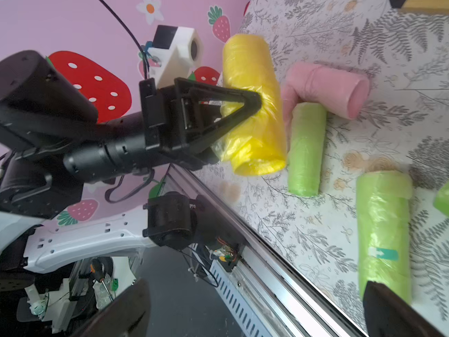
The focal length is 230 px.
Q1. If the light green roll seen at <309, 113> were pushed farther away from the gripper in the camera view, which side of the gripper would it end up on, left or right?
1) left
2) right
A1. 2)

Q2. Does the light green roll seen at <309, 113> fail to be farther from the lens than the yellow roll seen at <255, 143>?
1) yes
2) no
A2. 2)

